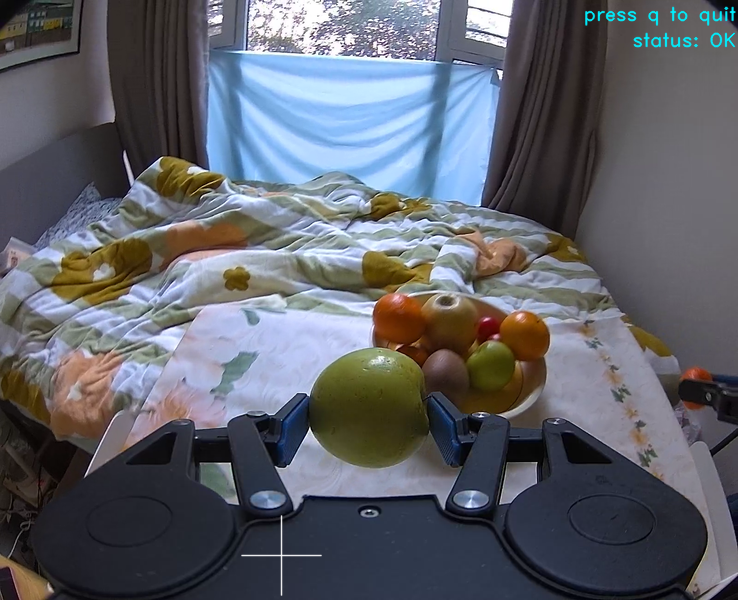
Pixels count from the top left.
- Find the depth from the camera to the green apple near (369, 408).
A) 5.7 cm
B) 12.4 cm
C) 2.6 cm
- B)
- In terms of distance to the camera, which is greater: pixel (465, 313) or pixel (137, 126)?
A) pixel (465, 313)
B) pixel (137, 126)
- B)
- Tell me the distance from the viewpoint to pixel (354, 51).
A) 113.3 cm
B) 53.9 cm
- A)
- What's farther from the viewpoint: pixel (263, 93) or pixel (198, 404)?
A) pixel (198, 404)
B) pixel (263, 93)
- B)
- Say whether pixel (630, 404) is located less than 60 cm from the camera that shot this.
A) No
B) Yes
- B)
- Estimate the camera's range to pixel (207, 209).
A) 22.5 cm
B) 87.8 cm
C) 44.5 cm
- B)
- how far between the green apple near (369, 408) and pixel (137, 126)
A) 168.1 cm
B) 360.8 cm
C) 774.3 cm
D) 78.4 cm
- A)
